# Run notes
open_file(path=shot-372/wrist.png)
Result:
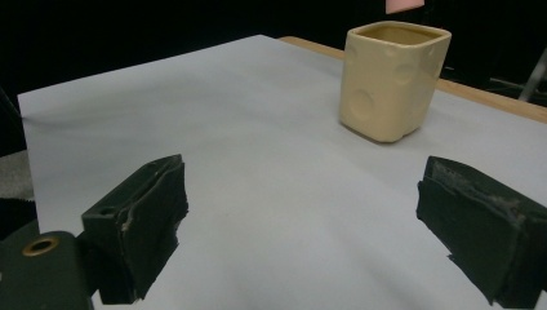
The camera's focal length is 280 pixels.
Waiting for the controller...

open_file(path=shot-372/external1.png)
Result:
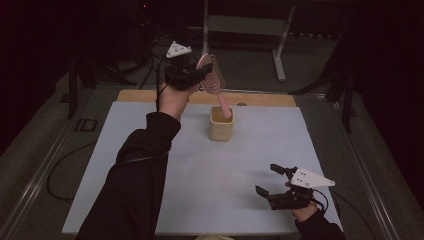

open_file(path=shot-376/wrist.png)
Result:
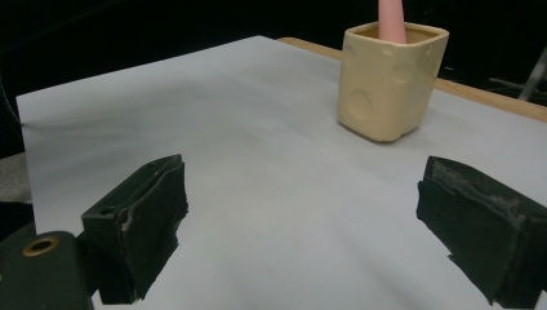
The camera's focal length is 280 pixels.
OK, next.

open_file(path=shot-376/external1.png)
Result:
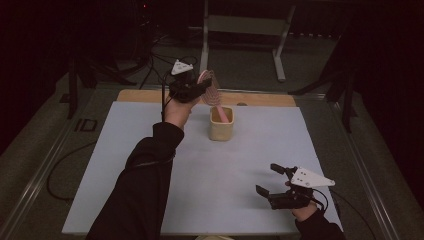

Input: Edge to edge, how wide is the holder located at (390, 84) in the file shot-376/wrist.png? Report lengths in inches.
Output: 3.9 inches
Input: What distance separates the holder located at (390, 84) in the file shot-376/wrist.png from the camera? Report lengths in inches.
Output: 10.5 inches
